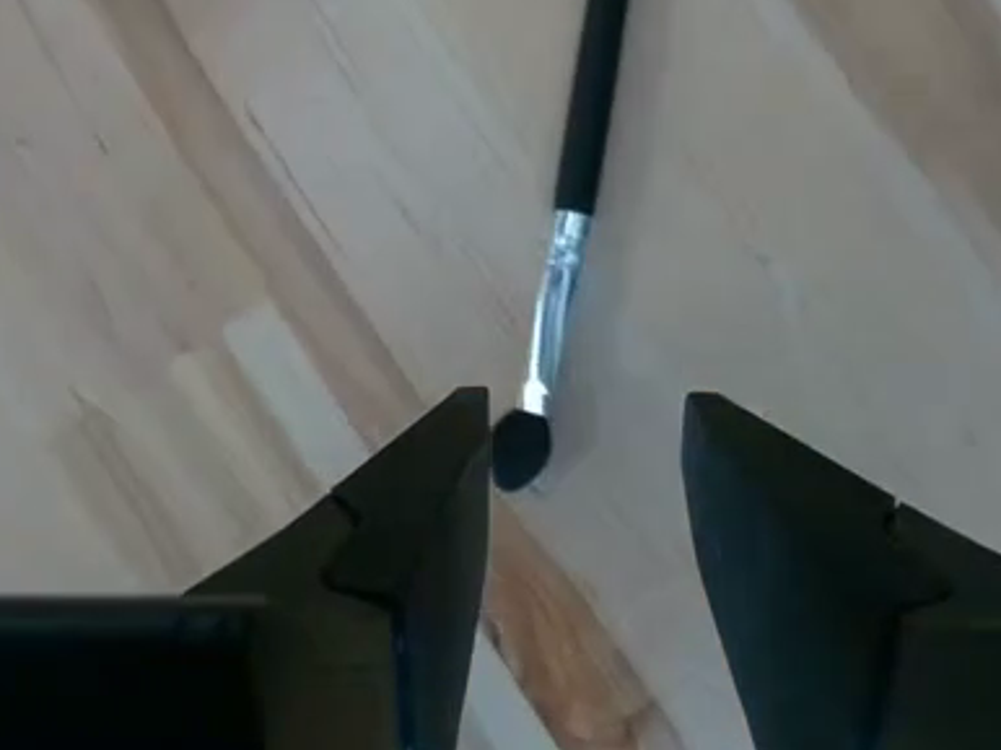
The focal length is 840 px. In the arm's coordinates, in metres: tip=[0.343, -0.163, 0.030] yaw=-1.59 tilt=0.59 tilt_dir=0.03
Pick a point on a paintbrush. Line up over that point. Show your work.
Paintbrush: pixel (522, 437)
Spot straight below the gripper: (590, 452)
Offset right in the image ~ -0.011 m
Offset up in the image ~ 0.003 m
Image right, in the arm's axes = (cos(yaw), sin(yaw)) = (cos(-1.59), sin(-1.59)) = (-0.019, -1.000)
Image up, in the arm's axes = (-sin(yaw), cos(yaw)) = (1.000, -0.019)
Move = offset right * image right + offset up * image up = -0.011 * (-0.019, -1.000) + 0.003 * (1.000, -0.019) = (0.003, 0.011) m
Goal = tip + move = (0.343, -0.163) + (0.003, 0.011) = (0.346, -0.152) m
Length of the move = sqrt(0.003**2 + 0.011**2) = 0.011 m
Already lined up (within 0.02 m)? 0.011 < 0.02, so yes
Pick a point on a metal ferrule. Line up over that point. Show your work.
Metal ferrule: pixel (569, 240)
Spot straight below the gripper: (590, 452)
Offset right in the image ~ -0.004 m
Offset up in the image ~ 0.033 m
Image right, in the arm's axes = (cos(yaw), sin(yaw)) = (cos(-1.59), sin(-1.59)) = (-0.019, -1.000)
Image up, in the arm's axes = (-sin(yaw), cos(yaw)) = (1.000, -0.019)
Move = offset right * image right + offset up * image up = -0.004 * (-0.019, -1.000) + 0.033 * (1.000, -0.019) = (0.033, 0.003) m
Goal = tip + move = (0.343, -0.163) + (0.033, 0.003) = (0.376, -0.160) m
Length of the move = sqrt(0.033**2 + 0.003**2) = 0.033 m
Already lined up (within 0.02 m)? 0.033 >= 0.02, so no
